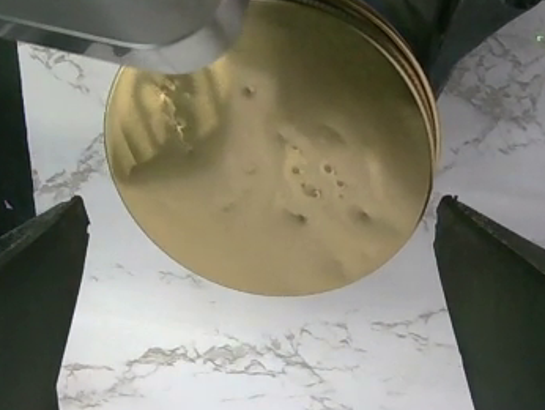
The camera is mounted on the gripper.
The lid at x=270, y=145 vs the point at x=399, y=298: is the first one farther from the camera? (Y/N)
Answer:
N
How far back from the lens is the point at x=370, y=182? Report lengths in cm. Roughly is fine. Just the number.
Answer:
15
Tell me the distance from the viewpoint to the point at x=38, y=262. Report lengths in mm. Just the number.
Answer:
120
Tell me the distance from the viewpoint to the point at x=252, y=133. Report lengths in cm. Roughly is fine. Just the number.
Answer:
15
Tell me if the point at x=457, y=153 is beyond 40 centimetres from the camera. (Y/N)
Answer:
N
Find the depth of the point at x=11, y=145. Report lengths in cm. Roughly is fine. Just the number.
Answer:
27
